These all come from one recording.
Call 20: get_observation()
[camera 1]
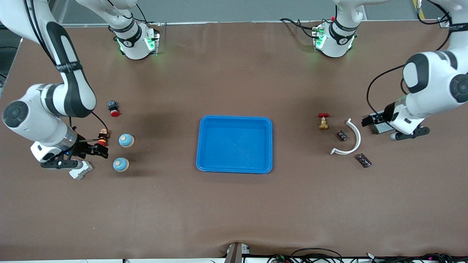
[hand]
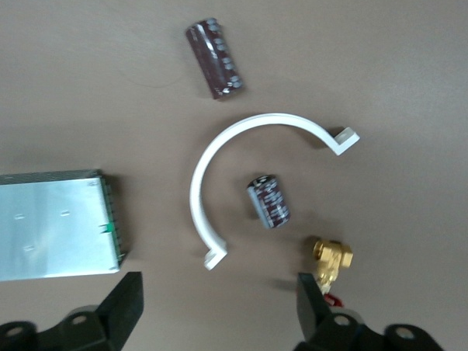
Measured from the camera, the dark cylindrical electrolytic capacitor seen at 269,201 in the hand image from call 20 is 28.9 centimetres away.
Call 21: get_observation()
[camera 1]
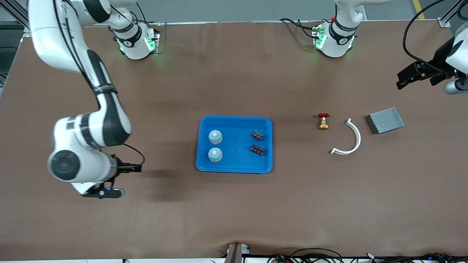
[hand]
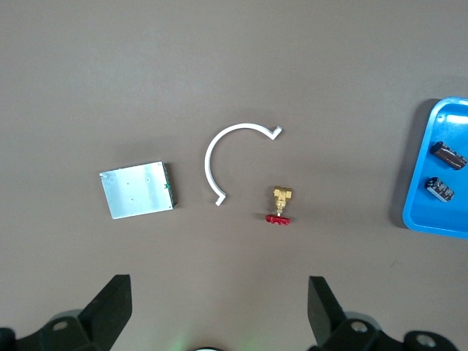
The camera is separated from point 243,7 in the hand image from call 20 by 26.4 centimetres.
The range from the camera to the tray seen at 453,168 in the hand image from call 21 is 57.1 centimetres.
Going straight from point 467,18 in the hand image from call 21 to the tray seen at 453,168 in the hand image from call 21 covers 27.2 centimetres.
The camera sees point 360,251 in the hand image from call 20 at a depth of 33.7 centimetres.
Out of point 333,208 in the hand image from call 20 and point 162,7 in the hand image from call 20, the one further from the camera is point 333,208 in the hand image from call 20.
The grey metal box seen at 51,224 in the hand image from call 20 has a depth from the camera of 27.8 centimetres.
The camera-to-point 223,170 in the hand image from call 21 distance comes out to 62.0 centimetres.
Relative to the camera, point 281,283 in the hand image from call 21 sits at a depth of 66.3 centimetres.
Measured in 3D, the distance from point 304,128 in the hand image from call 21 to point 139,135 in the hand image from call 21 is 33.4 centimetres.
